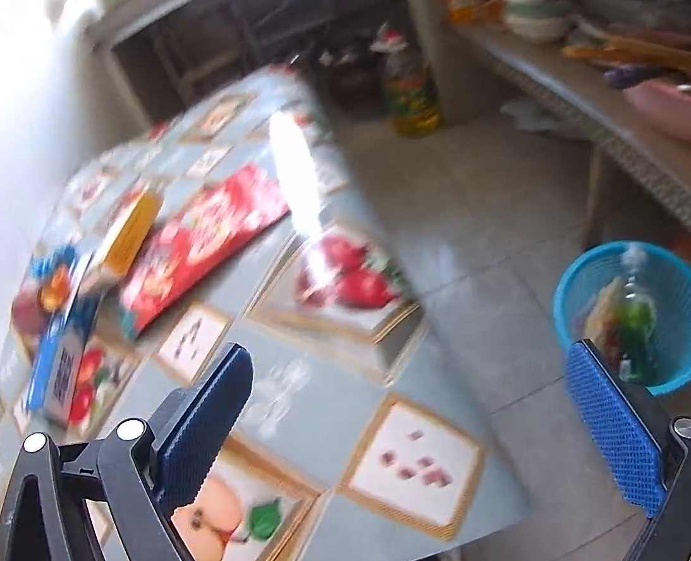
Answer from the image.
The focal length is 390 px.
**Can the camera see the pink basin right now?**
yep

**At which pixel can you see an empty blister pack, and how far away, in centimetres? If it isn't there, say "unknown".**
unknown

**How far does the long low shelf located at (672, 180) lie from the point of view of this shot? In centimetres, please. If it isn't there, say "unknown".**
34.7

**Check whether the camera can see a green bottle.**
yep

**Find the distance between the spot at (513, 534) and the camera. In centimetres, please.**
48.4

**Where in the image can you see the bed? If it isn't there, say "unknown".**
unknown

